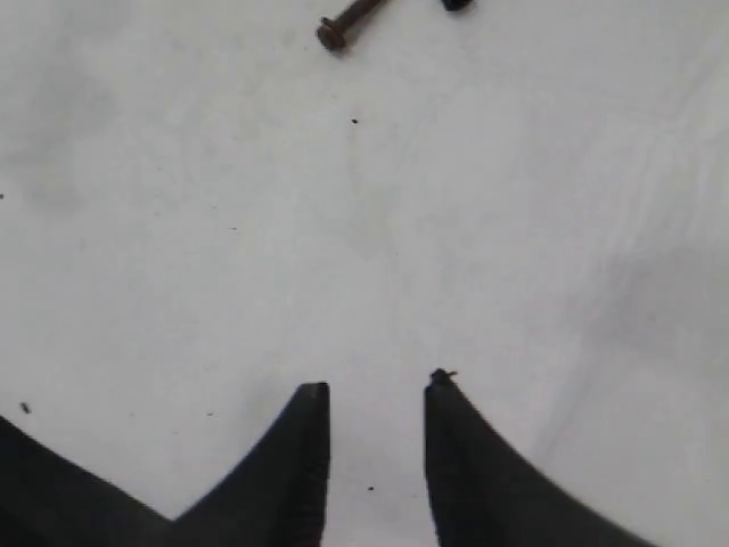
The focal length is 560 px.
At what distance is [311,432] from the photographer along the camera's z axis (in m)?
0.093

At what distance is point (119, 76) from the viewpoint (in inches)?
14.11

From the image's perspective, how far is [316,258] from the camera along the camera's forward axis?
1.042ft

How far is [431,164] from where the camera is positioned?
31.2cm

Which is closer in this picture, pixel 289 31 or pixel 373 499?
pixel 373 499

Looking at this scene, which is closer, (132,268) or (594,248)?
(594,248)

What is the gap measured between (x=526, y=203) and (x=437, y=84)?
0.084 m

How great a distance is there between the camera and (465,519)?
0.081 meters

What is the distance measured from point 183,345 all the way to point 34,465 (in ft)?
0.387

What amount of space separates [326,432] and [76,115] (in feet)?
1.090

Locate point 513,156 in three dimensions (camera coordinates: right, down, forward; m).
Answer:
(0.077, -0.050, 0.304)

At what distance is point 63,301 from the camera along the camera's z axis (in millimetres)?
345

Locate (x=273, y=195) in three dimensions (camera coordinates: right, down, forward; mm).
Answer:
(-56, -32, 327)

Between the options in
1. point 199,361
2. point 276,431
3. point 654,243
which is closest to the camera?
point 276,431

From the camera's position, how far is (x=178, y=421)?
322 millimetres

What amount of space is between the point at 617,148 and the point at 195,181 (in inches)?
9.39

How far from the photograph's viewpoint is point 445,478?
0.311 ft

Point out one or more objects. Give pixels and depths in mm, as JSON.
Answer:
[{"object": "bolt", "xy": [347, 23], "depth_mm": 327}]
